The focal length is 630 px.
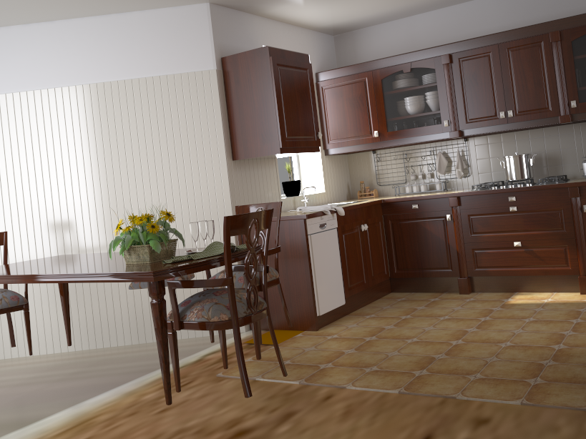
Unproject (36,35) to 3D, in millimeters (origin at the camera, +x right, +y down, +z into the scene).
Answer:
(-1916, -1372, 4634)

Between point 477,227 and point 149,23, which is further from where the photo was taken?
point 477,227

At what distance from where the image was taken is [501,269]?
16.2ft

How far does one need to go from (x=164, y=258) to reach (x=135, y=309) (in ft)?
6.38

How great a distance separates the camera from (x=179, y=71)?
15.2 feet

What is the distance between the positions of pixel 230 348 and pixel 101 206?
1439mm

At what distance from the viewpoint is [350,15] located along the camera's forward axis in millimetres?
5417

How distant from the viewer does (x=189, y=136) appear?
465cm

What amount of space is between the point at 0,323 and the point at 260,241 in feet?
6.63

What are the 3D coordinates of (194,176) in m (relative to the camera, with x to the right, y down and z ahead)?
(-0.72, -0.32, 4.66)

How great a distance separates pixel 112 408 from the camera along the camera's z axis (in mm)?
3357

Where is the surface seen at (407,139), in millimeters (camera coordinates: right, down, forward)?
(983, -691, 5384)

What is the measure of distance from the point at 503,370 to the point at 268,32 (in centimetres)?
332

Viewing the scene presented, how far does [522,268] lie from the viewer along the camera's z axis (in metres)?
4.86

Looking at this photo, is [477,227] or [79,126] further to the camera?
[477,227]

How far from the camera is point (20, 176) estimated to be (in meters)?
4.69

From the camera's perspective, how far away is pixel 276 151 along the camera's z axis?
14.7 ft

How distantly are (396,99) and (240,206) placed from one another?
2130 mm

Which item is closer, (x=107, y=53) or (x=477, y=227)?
(x=107, y=53)

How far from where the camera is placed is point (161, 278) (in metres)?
2.57

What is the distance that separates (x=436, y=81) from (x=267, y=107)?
1.57 meters
